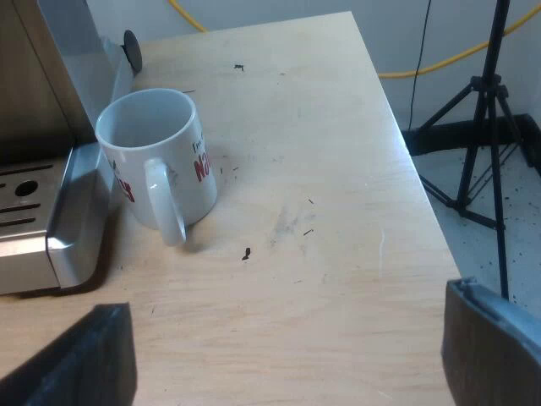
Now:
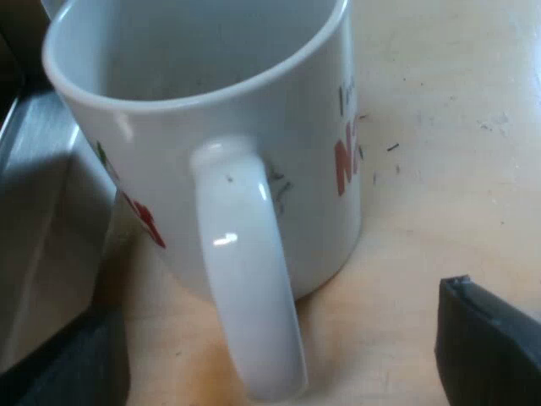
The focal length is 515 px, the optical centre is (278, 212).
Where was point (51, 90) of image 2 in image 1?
[86, 144]
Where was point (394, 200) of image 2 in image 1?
[232, 189]
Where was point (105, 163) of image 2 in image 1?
[114, 168]
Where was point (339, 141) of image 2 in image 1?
[195, 161]
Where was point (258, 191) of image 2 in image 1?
[163, 172]
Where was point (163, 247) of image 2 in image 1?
[133, 202]
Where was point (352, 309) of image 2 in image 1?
[209, 228]
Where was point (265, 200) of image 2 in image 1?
[165, 175]
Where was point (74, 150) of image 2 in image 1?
[98, 167]
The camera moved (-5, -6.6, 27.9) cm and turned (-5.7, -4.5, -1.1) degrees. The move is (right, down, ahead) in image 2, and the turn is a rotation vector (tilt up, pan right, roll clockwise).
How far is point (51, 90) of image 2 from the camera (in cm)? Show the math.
Same point in image 1: (86, 144)
Lens distortion: small
Corrected for the turn = (86, 144) rotated by (5.7, 4.5, 1.1) degrees = (130, 90)
Shift in x = 130 - 51 = 79 px
Pixels from centre = 130 - 278 = -148 px
Depth = (focal length × move right - pixels from centre × move ahead) / shift = (515 × (-5) - (-148) × 27.9) / 79 = (-2575 - (-4129.2)) / 79 = 1554.2 / 79 = 19.7 cm
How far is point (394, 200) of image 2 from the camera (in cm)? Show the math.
Same point in image 1: (232, 189)
Lens distortion: small
Corrected for the turn = (232, 189) rotated by (5.7, 4.5, 1.1) degrees = (273, 137)
Shift in x = 273 - 394 = -121 px
Pixels from centre = 273 - 278 = -5 px
Depth = (focal length × move right - pixels from centre × move ahead) / shift = (515 × (-5) - (-5) × 27.9) / (-121) = (-2575 - (-139.5)) / (-121) = -2435.5 / (-121) = 20.1 cm
